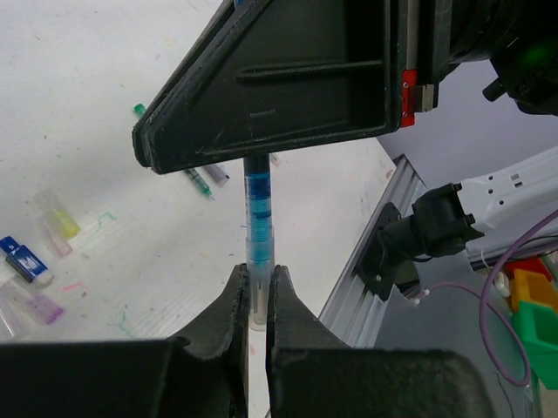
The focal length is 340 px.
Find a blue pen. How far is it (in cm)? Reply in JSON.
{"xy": [258, 209], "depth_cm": 12.5}
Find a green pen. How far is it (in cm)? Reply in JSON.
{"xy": [199, 181], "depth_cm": 36.0}
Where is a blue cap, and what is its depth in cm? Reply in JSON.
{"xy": [22, 259], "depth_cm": 22.5}
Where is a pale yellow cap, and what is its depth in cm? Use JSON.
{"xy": [61, 225], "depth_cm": 25.7}
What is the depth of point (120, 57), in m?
0.357
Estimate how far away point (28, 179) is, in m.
0.255
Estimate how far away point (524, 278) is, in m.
0.925
